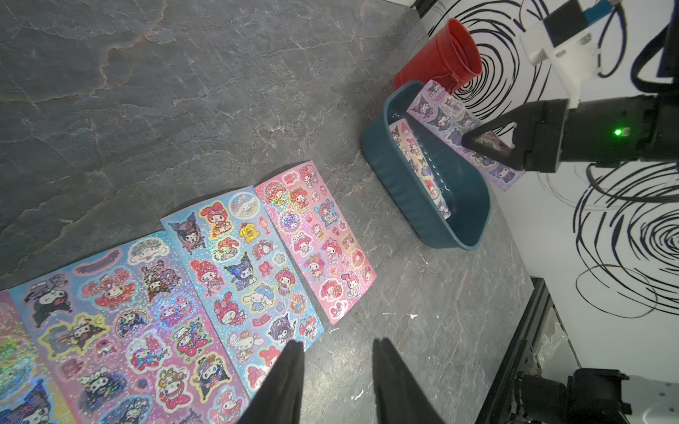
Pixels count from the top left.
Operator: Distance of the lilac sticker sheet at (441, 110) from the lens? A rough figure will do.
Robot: About 13 inches
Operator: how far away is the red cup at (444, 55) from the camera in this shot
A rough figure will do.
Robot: About 14 inches
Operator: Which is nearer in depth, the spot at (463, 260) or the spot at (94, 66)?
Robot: The spot at (94, 66)
